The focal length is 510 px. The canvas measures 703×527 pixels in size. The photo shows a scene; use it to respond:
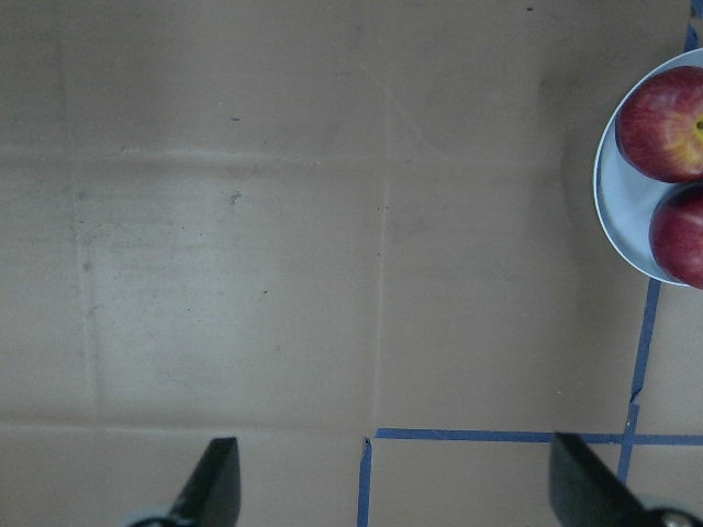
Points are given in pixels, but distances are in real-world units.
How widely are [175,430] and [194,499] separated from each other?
14.91 inches

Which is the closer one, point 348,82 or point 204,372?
point 348,82

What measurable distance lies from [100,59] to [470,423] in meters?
0.428

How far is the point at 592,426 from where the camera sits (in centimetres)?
45.7

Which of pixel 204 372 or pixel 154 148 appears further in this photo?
pixel 204 372

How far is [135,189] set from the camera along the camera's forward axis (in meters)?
0.413

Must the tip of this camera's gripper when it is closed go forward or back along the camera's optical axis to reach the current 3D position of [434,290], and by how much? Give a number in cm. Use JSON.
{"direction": "forward", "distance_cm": 27.1}

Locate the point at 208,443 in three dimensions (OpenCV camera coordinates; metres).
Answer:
(-0.131, 0.162, 0.460)

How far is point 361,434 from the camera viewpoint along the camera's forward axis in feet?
1.502

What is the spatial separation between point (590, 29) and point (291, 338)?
34.2 centimetres

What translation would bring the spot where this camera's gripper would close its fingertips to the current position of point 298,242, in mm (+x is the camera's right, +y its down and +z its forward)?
(-58, -75, 262)

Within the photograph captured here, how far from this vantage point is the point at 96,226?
16.49 inches

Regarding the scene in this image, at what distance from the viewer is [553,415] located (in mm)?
455

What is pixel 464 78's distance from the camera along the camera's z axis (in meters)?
0.396

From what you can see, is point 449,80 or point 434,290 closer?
point 449,80

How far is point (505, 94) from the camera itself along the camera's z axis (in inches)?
15.68

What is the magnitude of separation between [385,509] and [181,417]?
204 mm

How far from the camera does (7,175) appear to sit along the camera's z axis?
41.0 cm

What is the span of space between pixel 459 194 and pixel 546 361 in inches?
6.53

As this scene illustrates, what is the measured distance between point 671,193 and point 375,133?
24.0 centimetres

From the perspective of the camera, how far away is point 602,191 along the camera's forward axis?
406mm

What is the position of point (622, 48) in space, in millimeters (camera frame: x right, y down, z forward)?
(206, -165, 391)

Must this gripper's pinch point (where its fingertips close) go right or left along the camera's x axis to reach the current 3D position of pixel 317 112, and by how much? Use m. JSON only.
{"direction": "left", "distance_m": 0.040}

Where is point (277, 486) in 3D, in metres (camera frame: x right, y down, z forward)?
(-0.070, 0.205, 0.469)

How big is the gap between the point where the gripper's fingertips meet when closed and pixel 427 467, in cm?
33.5
